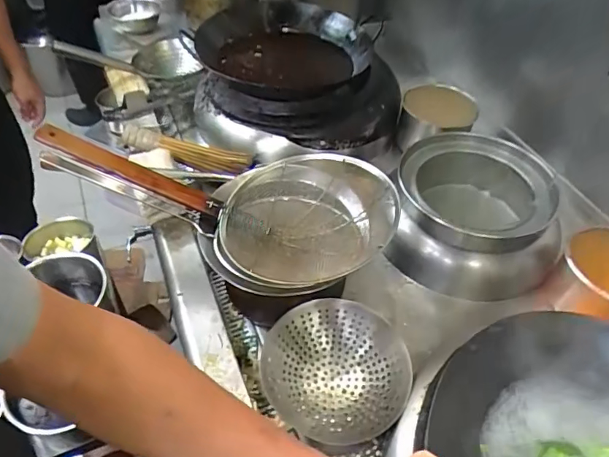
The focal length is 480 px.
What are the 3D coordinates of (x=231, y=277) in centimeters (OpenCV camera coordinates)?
(-11.2, 7.6, 74.8)

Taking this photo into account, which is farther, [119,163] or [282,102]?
[282,102]

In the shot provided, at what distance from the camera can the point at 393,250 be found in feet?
3.20

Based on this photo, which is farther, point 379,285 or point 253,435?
point 379,285

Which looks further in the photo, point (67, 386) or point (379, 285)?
point (379, 285)

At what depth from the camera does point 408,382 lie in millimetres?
748

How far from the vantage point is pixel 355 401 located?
0.76 m

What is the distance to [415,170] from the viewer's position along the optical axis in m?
0.96

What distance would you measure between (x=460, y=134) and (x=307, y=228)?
40.6 centimetres

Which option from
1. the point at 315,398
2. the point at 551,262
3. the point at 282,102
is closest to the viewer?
the point at 315,398

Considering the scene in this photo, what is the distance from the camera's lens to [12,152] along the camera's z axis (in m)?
1.34

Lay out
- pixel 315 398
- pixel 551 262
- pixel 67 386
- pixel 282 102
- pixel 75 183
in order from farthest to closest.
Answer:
pixel 75 183 → pixel 282 102 → pixel 551 262 → pixel 315 398 → pixel 67 386

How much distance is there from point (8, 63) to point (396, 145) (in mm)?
1027

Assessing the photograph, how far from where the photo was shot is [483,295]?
37.44 inches

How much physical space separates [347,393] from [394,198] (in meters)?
0.33

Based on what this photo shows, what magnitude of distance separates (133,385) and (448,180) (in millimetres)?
778

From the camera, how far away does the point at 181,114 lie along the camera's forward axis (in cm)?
130.5

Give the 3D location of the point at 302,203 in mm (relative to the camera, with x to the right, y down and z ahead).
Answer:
(-3, -45, 867)

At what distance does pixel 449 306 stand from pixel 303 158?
398 mm

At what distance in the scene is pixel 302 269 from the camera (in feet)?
2.52

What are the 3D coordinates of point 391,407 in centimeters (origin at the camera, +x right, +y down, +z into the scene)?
(12.9, 26.7, 72.0)

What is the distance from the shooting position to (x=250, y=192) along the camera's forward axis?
2.852 feet

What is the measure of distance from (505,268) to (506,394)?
321 mm
